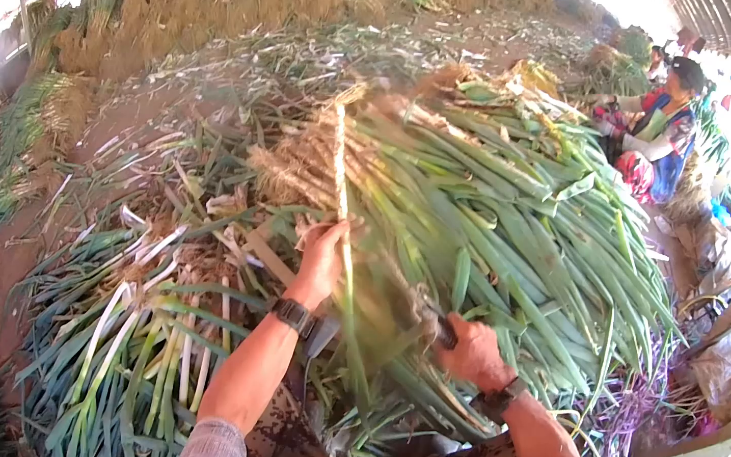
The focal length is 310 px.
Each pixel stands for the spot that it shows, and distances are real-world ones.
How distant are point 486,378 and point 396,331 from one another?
245 mm

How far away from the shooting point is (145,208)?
43.95 inches

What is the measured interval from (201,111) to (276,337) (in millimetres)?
1548

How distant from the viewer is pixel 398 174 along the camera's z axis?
0.69 meters

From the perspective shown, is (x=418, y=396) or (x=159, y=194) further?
(x=159, y=194)

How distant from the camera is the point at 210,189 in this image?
122.5cm

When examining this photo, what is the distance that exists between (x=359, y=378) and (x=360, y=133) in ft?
1.88

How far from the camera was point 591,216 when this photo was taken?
1.889 ft

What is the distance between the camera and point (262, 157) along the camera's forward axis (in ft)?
2.66

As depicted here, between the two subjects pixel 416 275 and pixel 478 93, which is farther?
pixel 478 93

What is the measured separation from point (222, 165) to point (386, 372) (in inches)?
41.86

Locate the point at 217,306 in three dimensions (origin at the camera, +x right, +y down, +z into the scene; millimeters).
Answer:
(-431, 231, 823)

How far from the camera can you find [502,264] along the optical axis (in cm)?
53.1

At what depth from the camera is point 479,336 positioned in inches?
17.30

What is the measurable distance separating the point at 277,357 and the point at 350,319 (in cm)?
17.8

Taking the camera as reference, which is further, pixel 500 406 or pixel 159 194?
pixel 159 194

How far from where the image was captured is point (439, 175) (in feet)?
2.10

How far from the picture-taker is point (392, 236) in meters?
0.64

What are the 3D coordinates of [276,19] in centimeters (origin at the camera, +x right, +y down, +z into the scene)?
(-81.7, -182.5, 223.6)

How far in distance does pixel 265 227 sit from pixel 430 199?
0.43 metres

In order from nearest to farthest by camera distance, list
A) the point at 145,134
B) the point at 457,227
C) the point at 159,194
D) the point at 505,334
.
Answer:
1. the point at 505,334
2. the point at 457,227
3. the point at 159,194
4. the point at 145,134

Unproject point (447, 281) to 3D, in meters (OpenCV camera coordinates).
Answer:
(0.153, 0.100, 0.570)

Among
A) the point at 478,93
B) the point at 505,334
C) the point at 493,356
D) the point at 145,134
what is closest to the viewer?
the point at 493,356
